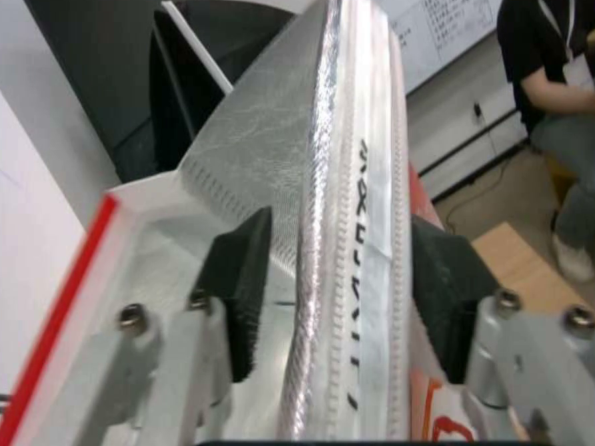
Q: how far apart the spot at (x=8, y=326) and the spot at (x=222, y=85)
Give it in metres.
A: 0.819
Q: Of the spot at (x=115, y=158) and the spot at (x=455, y=94), is the latter farther from the camera?
A: yes
Q: Estimate the camera's range to the spot at (x=422, y=137). Give it in metres.
A: 2.607
Q: What distance separates the spot at (x=422, y=137) from the spot at (x=455, y=94), in metres?
A: 0.345
Q: Tell me the distance from the viewpoint to the spot at (x=8, y=326). Give it in metres.
A: 0.921
Q: Estimate the distance that separates the spot at (x=2, y=137) and the spot at (x=115, y=158). Give it in metres.
A: 0.259
